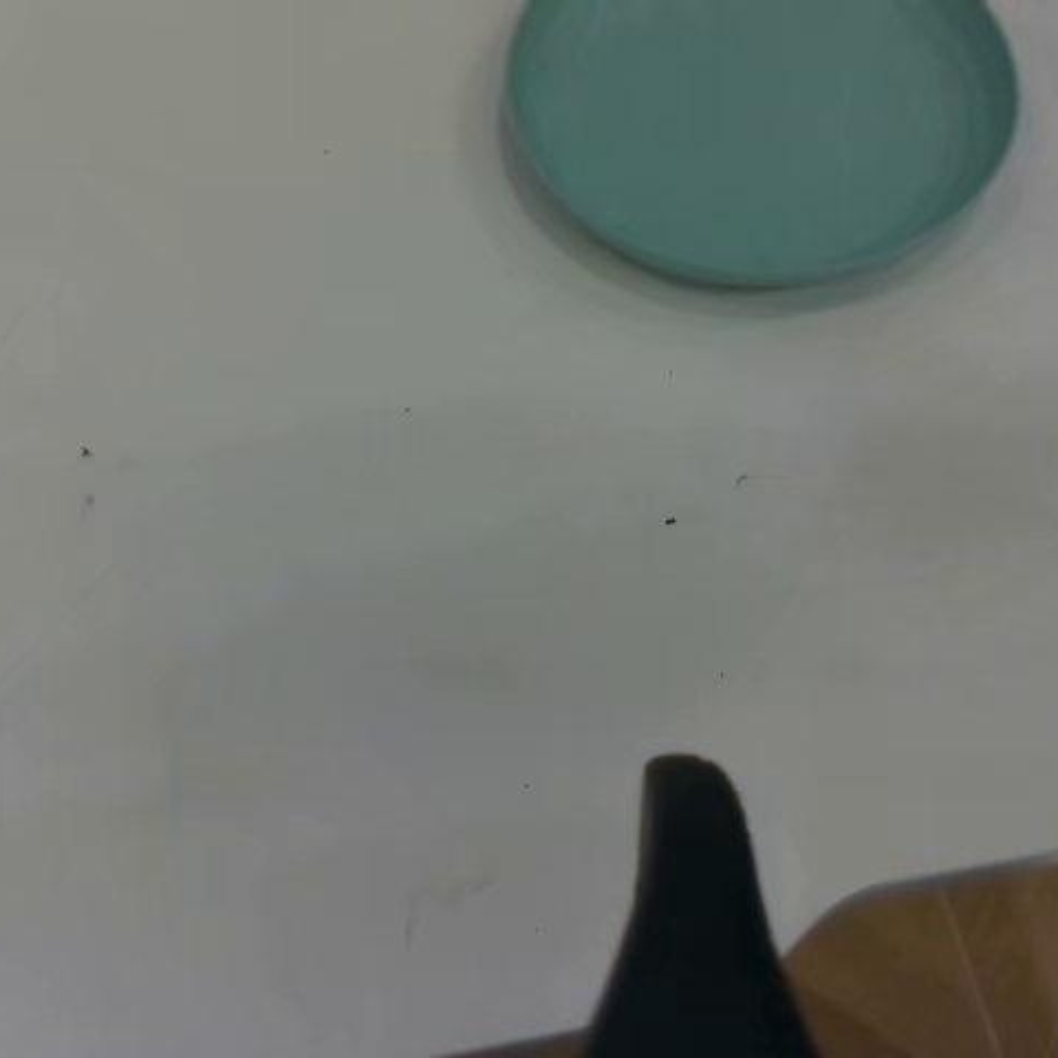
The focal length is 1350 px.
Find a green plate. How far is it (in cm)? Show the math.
Position in the image: (737, 142)
Edge pixels: (521, 143), (1008, 143)
Span in the image = 1008 - 521 = 487 px
Real span ≈ 18.9 cm
Depth = focal length * real span / span in the image = 1350 * 18.9 / 487 = 52.4 cm
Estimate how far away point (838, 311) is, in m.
0.513
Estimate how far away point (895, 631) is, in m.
0.457
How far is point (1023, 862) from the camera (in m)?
0.424
